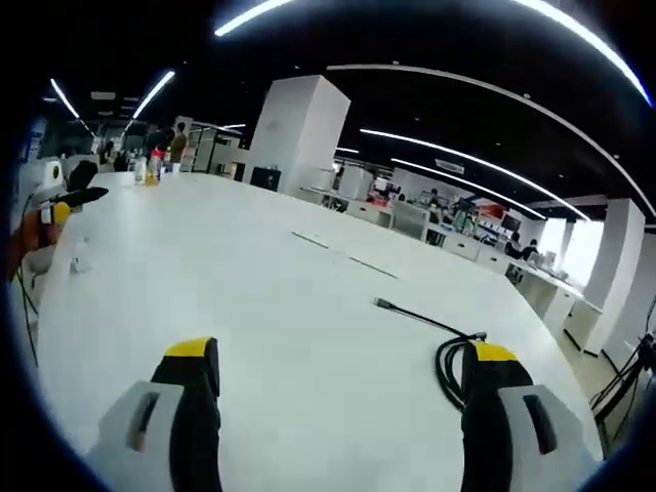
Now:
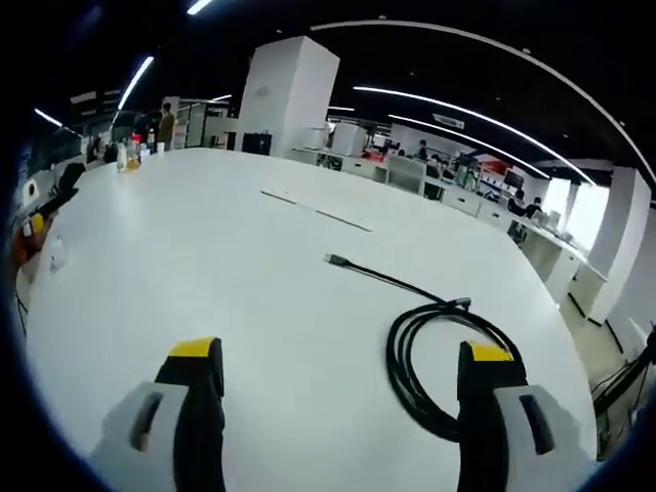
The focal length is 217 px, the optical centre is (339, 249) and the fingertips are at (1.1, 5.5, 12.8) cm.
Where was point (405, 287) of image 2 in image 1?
[437, 325]
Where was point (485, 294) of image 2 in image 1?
[494, 329]
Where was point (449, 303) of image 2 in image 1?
[470, 337]
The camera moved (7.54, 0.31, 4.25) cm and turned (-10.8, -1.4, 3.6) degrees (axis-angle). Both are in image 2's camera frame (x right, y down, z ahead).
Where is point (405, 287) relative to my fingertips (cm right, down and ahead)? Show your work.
In image 1: (437, 325)
Lens distortion: too large to triangulate
Depth by eye ≈ 25.5 cm
Right of the camera ≈ 8.2 cm
Down from the camera ≈ 4.7 cm
From the fingertips = (right, down, depth) - fingertips = (8.2, 4.7, 25.5) - (1.1, 5.5, 12.8) = (7.1, -0.8, 12.7) cm
Is that point where the fingertips would close? no
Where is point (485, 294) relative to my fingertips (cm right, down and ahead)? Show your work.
In image 1: (494, 329)
Lens distortion: too large to triangulate
Depth by eye ≈ 26.9 cm
Right of the camera ≈ 22.2 cm
Down from the camera ≈ 6.9 cm
From the fingertips = (right, down, depth) - fingertips = (22.2, 6.9, 26.9) - (1.1, 5.5, 12.8) = (21.1, 1.4, 14.1) cm
Is that point where the fingertips would close? no
